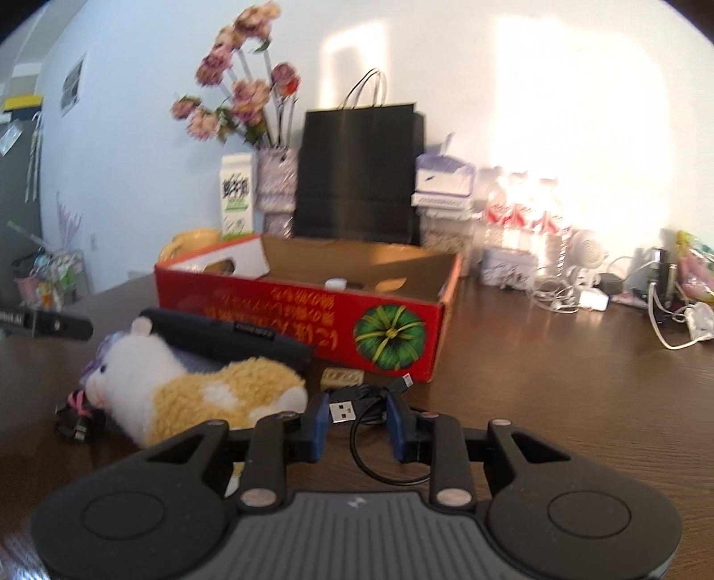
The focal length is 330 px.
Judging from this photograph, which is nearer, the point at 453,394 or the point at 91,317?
the point at 453,394

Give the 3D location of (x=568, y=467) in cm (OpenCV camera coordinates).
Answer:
(4.7, 3.3, 5.8)

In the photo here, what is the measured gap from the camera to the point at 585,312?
0.465 metres

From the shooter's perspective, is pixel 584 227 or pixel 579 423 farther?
pixel 584 227

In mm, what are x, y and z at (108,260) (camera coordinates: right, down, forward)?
(-1223, -299, 1265)

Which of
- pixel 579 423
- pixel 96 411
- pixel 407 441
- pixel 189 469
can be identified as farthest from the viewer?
pixel 579 423

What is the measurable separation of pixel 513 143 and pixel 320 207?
0.439 m

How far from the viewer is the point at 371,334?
0.270 meters

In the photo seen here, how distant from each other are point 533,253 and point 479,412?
491 mm

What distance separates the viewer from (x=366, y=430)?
0.718 ft

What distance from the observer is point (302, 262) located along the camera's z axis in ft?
1.711

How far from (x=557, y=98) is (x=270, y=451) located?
2.583 feet

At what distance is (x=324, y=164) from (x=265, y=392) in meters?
0.592

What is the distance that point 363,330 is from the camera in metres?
0.272

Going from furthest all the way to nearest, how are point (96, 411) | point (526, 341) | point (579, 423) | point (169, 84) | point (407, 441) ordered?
point (169, 84) > point (526, 341) > point (579, 423) > point (96, 411) > point (407, 441)

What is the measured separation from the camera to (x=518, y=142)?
22.14 inches

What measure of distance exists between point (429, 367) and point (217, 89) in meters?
1.020

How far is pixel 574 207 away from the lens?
0.562 m

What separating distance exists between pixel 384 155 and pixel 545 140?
34.9 cm

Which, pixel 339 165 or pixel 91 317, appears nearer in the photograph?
pixel 91 317

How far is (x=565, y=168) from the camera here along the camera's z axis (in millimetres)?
542

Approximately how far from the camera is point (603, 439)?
0.646 ft

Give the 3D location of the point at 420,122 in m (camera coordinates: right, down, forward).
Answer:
(0.121, -0.390, 0.558)
